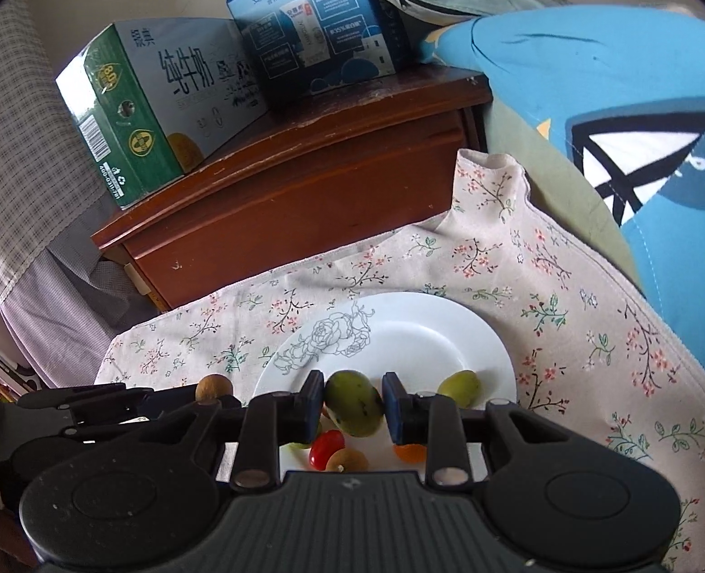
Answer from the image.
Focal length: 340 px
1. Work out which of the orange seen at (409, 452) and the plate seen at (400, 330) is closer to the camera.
The orange, I think.
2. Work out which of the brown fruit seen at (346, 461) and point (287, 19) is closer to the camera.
The brown fruit seen at (346, 461), I think.
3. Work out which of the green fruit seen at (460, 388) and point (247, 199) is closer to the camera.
The green fruit seen at (460, 388), I think.
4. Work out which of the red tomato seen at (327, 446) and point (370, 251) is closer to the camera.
The red tomato seen at (327, 446), I think.
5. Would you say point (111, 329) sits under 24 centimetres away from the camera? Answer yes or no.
no
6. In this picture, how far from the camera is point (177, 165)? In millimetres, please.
Maybe 295 millimetres.
